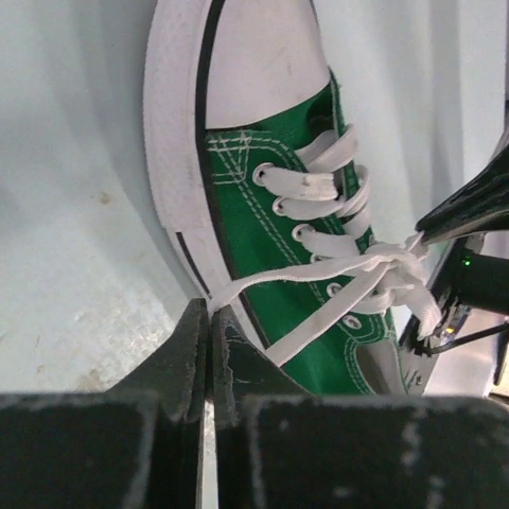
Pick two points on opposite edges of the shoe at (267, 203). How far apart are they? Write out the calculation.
Physical span ≈ 8.1 cm
Edge pixels: (174, 247), (353, 163)
Span in pixels = √((353 − 174)² + (247 − 163)²) = 198 px
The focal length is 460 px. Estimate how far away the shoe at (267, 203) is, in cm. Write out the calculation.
Distance from the camera = focal length × physical span ÷ span in pixels = 460 × 8.1 ÷ 198 = 18.8 cm
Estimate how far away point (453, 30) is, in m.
0.404
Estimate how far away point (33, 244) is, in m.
0.148
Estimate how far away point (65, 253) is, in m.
0.157
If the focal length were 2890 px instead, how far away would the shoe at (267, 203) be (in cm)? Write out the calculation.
Distance from the camera = focal length × physical span ÷ span in pixels = 2890 × 8.1 ÷ 198 = 118.2 cm
